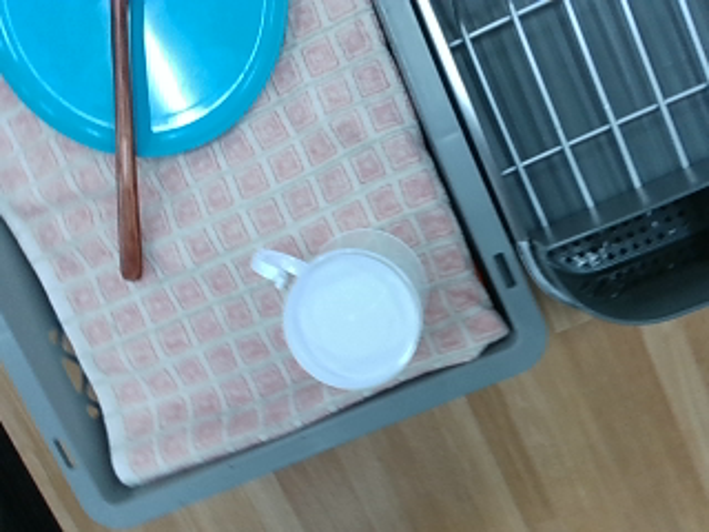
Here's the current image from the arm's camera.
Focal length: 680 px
Find the distance between the point at x=470, y=437 and the camera. In centimeters, please. Tell me briefly. Somewhere near 51.4 cm.
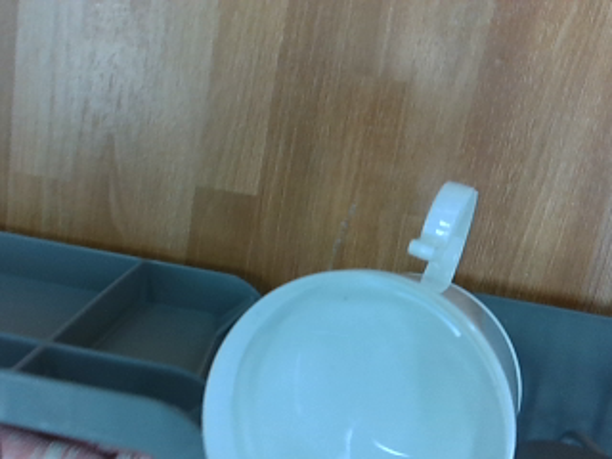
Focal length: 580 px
Find the distance between the point at x=83, y=245 and the camera. In centimeters, please. Tell me briefly. Somewhere near 26.2 cm.
